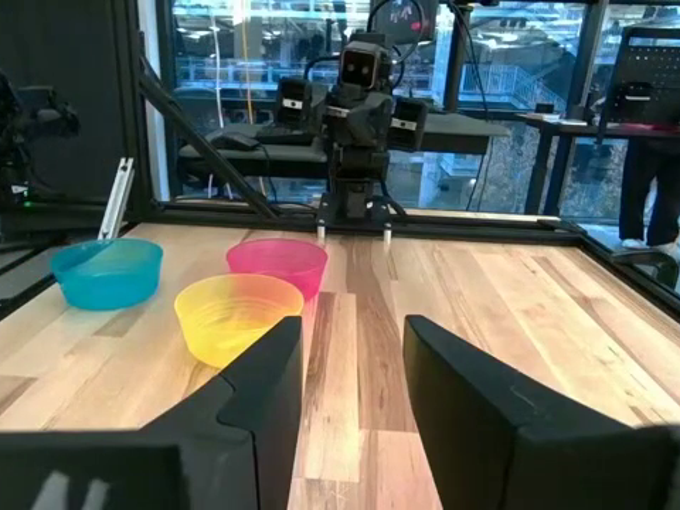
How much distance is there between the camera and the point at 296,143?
49.85 inches

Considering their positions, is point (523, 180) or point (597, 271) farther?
point (523, 180)

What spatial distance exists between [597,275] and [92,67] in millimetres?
835

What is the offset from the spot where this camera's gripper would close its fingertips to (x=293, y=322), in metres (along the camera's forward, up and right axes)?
(-0.008, 0.004, -0.015)

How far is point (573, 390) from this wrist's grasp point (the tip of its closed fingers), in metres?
0.376

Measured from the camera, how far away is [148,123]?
736mm

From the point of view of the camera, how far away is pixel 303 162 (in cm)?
115.0

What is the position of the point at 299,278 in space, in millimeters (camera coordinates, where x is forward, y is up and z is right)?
(515, -26, -46)

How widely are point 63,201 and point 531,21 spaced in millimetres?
3366

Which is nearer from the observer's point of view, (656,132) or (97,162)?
(97,162)

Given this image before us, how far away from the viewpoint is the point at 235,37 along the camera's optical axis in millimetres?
3350

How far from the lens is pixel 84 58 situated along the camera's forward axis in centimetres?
71.8

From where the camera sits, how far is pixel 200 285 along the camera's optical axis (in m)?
0.460

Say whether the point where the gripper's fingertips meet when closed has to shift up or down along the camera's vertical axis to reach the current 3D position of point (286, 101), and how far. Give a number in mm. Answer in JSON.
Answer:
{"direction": "up", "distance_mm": 212}

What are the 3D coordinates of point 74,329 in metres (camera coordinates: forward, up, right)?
(0.443, -0.074, -0.265)

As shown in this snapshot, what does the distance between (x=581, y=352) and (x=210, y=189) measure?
66.9 cm

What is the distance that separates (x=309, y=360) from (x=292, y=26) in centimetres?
333.9

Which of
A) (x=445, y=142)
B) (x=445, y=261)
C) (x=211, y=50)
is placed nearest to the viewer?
(x=445, y=261)

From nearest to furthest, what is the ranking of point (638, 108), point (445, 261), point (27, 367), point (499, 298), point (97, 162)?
point (27, 367) < point (499, 298) < point (445, 261) < point (97, 162) < point (638, 108)

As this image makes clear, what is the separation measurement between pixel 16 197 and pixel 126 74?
0.315 metres

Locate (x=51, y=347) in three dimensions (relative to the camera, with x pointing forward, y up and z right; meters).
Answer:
(0.411, -0.086, -0.268)

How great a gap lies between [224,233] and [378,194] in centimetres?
27.4

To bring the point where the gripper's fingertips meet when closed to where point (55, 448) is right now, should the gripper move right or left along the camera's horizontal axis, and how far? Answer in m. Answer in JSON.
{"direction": "left", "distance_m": 0.027}

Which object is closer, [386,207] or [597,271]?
[597,271]

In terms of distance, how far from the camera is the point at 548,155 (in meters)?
3.027

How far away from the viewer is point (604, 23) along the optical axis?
3154 mm

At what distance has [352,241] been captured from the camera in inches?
29.38
